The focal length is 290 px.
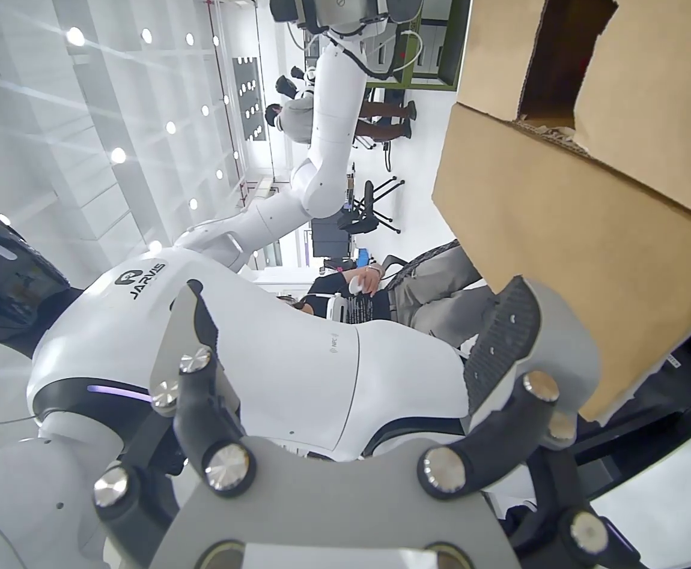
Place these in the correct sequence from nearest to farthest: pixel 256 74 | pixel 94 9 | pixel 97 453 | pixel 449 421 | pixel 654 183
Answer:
1. pixel 654 183
2. pixel 97 453
3. pixel 449 421
4. pixel 94 9
5. pixel 256 74

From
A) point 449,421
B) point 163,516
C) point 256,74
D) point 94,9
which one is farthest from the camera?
point 256,74

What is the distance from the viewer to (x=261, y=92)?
5654 mm

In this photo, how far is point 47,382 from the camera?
30.8cm

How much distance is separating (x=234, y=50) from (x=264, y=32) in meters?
0.721

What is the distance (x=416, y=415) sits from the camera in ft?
1.398

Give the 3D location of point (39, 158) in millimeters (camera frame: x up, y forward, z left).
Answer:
(1405, 2942, 3451)

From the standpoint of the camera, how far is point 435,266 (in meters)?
1.078

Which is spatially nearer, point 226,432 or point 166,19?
point 226,432

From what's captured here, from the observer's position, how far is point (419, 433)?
0.426 m

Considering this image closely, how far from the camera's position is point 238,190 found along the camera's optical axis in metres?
6.428

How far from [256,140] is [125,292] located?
6.759 meters

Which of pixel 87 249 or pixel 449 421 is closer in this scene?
pixel 449 421

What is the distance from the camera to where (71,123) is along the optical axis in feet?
10.478

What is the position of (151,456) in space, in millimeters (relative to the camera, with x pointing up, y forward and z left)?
(-44, 71, 49)

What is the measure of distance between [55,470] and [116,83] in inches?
206.54

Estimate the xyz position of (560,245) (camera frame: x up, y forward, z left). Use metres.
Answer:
(0.024, 0.168, -0.132)

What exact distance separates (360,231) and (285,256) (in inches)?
97.43

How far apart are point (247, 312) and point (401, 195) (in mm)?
3199

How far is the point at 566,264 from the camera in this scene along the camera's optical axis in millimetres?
165

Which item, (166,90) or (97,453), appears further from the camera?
(166,90)

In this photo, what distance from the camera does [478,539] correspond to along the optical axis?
5.0cm

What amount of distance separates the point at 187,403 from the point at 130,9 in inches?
236.30
